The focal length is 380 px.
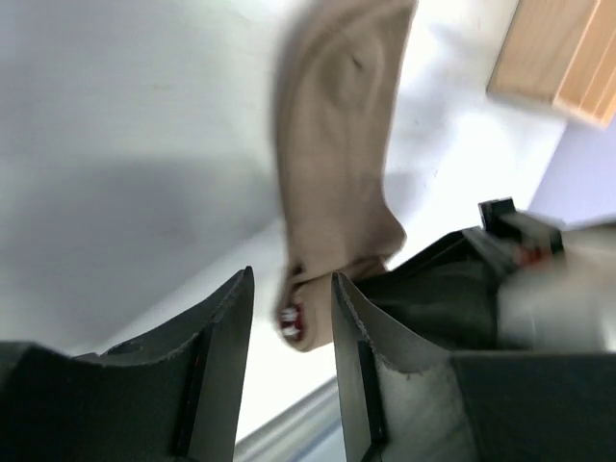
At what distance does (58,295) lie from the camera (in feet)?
0.396

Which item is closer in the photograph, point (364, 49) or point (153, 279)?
point (153, 279)

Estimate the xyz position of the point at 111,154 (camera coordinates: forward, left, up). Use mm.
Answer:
(114, 60, 24)

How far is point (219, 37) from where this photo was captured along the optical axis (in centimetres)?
12.3

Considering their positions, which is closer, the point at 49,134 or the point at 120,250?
the point at 49,134

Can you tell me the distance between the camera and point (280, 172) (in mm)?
172

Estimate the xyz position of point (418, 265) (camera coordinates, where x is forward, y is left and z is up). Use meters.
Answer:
(0.208, -0.062, -0.017)

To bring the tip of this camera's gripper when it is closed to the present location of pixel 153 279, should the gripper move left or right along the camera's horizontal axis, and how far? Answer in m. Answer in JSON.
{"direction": "left", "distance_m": 0.053}

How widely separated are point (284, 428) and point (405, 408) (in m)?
0.280

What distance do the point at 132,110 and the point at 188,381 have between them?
3.30 inches

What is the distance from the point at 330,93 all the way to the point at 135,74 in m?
0.087

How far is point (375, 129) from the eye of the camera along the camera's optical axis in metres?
0.203

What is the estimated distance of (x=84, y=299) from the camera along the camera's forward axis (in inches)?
5.04

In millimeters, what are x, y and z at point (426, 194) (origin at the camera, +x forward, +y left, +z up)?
(305, -98, 31)

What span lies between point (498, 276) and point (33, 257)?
15.3cm

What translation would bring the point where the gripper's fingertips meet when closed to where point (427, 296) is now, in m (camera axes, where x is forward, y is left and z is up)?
(0.027, -0.063, -0.012)

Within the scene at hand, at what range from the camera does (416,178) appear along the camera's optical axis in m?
0.278

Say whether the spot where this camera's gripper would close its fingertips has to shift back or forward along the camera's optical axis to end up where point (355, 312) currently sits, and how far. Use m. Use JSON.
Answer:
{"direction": "back", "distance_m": 0.050}

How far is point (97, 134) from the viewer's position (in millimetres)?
109

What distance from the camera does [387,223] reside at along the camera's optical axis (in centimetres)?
24.8

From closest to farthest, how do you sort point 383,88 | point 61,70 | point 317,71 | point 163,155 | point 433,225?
point 61,70, point 163,155, point 317,71, point 383,88, point 433,225

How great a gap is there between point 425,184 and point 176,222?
21.3 cm

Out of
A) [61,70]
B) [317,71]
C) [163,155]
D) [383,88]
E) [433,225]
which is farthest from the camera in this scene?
[433,225]

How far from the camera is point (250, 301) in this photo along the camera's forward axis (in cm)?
14.1

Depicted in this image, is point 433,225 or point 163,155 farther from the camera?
point 433,225

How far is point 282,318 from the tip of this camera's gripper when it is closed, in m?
0.073
